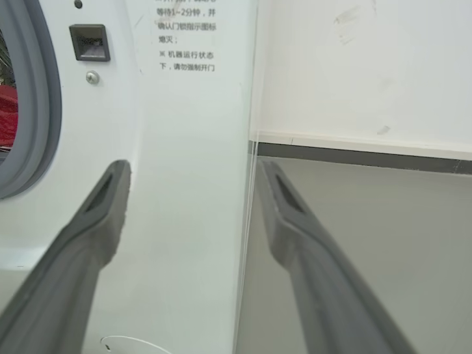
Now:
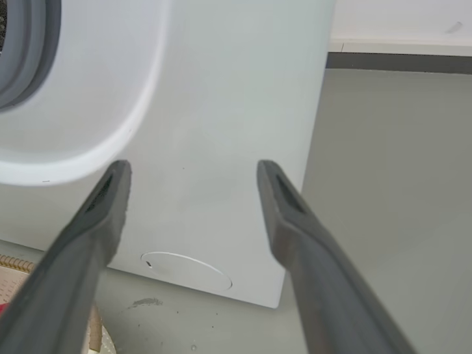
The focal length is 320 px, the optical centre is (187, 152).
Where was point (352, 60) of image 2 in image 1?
[301, 152]
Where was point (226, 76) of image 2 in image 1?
[180, 202]
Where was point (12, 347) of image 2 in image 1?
on the gripper
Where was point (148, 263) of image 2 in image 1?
[107, 346]
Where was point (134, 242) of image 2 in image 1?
[98, 325]
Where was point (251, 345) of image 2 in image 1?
out of view
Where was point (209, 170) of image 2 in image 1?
[167, 265]
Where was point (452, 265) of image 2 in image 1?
hidden
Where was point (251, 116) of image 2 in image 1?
[199, 229]
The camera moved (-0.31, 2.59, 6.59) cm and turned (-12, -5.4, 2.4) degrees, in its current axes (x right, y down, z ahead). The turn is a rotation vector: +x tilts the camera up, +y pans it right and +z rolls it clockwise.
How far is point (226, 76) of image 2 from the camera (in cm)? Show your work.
Same point in image 1: (180, 202)
Lens distortion: small
Without the rotation = (180, 202) rotated by (12, 5.4, -2.4) degrees = (211, 134)
Shift in y = 134 - 76 = 58 px
Pixels from centre = 134 - 152 = -18 px
Depth = (focal length × move down - pixels from centre × move ahead) / shift = (320 × 2.59 - (-18) × 6.59) / 58 = (828.8 - (-118.62)) / 58 = 947.42 / 58 = 16.3 cm
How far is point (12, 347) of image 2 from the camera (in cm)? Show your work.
Same point in image 1: it moves with the camera, so can't triangulate
Depth by eye ≈ 5.5 cm
